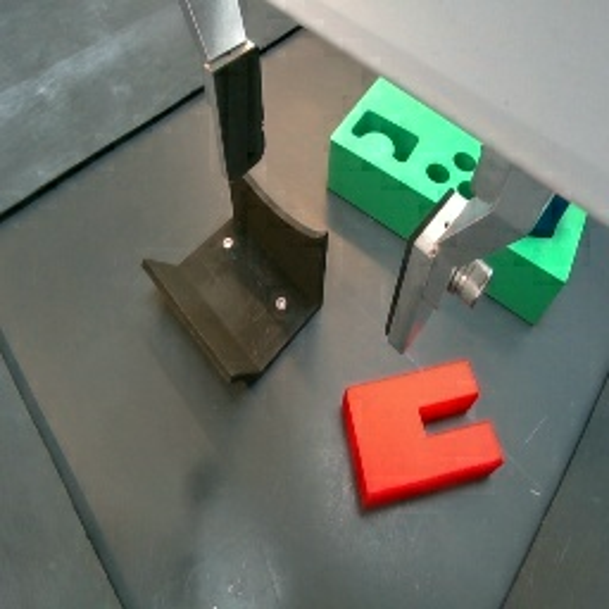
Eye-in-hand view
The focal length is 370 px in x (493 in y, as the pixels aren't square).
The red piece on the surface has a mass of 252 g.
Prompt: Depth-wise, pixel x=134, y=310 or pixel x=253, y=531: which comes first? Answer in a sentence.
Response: From the camera's viewpoint, the closer of pixel x=134, y=310 and pixel x=253, y=531 is pixel x=253, y=531.

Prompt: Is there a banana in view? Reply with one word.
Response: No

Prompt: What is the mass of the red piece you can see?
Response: The red piece has a mass of 252 g.

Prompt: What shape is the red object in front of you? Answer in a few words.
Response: Like a blocky letter U

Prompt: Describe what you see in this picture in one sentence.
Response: A red U-shaped block, a black angled holder fixed with screws, and a green block with cutouts sit on a dark grey surface, with gripper fingers reaching in from above.

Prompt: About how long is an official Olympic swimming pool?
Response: An Olympic swimming pool is 50 metres long.

